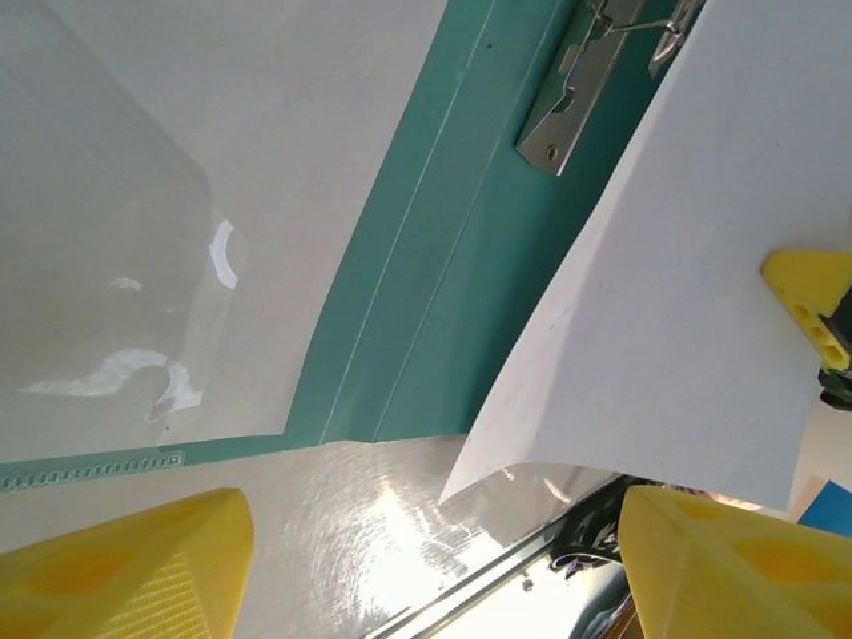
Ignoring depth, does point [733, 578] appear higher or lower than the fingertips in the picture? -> Point [733, 578] is lower in the picture.
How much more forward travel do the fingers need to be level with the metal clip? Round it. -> 4in from the fingertips.
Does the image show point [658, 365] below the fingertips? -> No.
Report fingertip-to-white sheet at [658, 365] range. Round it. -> The white sheet at [658, 365] is 8in away.
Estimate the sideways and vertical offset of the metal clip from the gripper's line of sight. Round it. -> It needs 2in right and 3in up.
